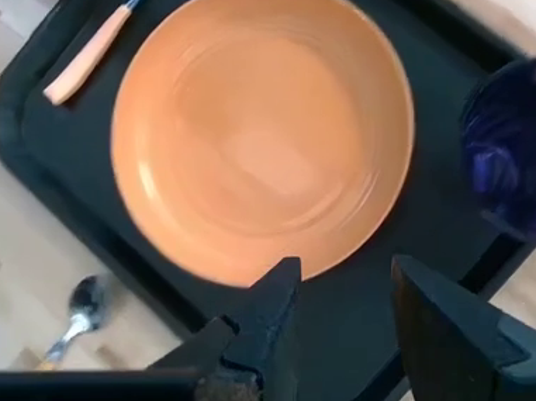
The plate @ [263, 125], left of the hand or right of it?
left
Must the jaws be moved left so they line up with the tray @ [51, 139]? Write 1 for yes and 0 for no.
1
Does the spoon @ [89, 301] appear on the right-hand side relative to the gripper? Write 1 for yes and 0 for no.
0
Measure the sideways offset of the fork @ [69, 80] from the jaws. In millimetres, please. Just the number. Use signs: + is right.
-232
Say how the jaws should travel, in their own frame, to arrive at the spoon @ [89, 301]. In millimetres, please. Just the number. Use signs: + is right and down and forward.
[-206, 173, 248]
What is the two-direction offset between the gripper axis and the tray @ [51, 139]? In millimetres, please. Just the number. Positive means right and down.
[-258, 46]
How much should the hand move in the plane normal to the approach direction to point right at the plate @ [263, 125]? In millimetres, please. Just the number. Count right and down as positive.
[-50, 26]
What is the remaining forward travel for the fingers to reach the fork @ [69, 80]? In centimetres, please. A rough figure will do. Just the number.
33
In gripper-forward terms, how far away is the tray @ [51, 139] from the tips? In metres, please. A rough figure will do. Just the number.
0.33
